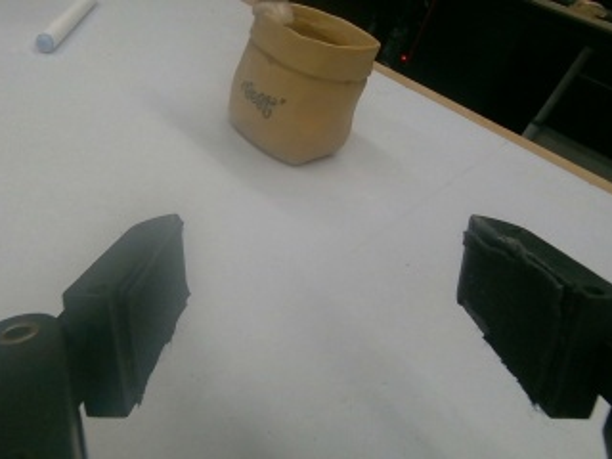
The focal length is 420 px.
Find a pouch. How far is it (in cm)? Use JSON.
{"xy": [299, 85], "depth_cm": 23.3}
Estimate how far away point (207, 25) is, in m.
0.440
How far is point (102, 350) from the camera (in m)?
0.069
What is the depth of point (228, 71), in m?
0.360
